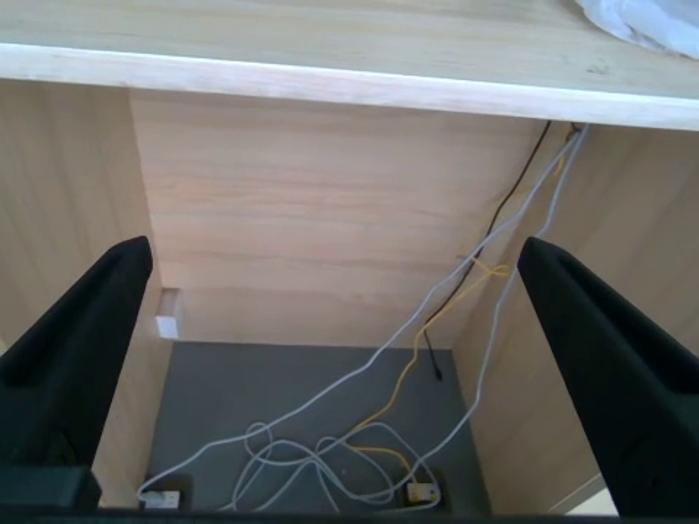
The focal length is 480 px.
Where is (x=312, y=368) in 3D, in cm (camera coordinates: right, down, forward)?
(-9.4, 27.4, 121.8)

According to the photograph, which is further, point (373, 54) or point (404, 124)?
point (404, 124)

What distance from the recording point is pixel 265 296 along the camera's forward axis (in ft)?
3.581

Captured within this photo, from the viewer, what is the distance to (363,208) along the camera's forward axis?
0.946 meters

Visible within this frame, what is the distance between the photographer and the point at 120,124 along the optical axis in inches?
27.40

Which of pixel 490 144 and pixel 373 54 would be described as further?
pixel 490 144

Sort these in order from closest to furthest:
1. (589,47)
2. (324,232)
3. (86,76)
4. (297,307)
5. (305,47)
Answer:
(86,76)
(305,47)
(589,47)
(324,232)
(297,307)

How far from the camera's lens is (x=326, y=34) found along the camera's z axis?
0.271 m

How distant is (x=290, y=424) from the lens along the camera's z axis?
1.124 m

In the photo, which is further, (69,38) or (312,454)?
(312,454)

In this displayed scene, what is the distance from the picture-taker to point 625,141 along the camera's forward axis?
2.478 feet

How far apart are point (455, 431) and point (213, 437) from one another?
569 mm

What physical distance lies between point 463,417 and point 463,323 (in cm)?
22.4

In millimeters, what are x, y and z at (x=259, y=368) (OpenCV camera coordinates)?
(-225, 273, 1201)

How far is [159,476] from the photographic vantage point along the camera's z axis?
100.2 cm

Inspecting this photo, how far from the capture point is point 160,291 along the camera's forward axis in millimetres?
1013

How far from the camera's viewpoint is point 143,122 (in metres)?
0.763

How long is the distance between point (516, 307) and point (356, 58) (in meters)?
0.862

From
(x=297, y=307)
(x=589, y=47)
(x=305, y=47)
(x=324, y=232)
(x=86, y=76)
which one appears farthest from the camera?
(x=297, y=307)

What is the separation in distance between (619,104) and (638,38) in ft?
0.508

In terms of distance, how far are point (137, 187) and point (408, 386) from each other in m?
0.796

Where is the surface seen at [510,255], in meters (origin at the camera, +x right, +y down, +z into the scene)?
(0.335, -0.012, 1.041)

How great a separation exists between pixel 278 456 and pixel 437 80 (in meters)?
1.007
